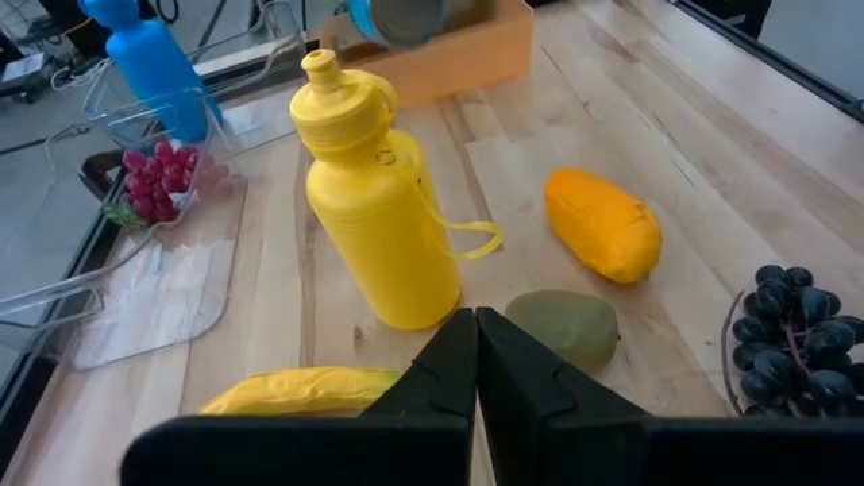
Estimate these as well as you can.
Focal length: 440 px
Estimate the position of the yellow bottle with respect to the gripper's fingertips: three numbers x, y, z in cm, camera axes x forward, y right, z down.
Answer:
(12.1, -4.4, -4.9)
